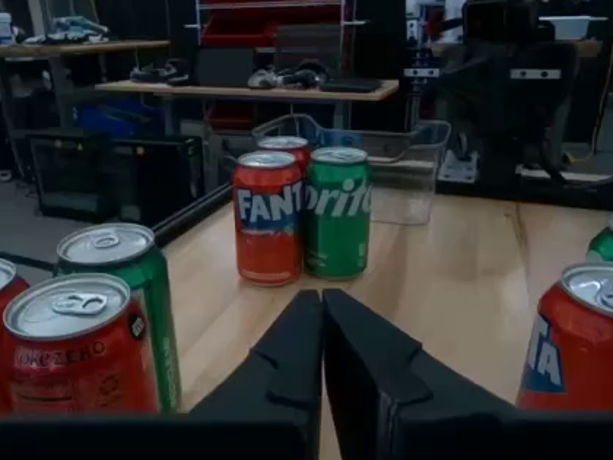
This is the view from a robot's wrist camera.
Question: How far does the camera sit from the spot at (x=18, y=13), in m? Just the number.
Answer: 4.114

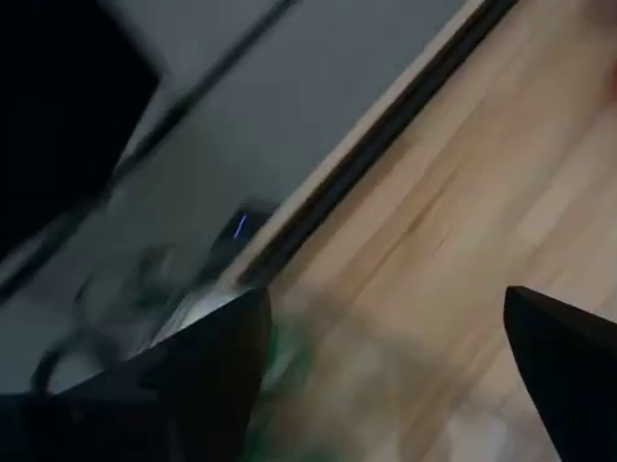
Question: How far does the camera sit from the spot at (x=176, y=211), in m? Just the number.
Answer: 1.455

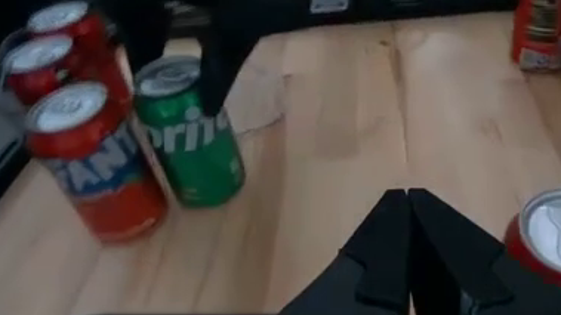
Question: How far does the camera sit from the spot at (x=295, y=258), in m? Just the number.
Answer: 0.379

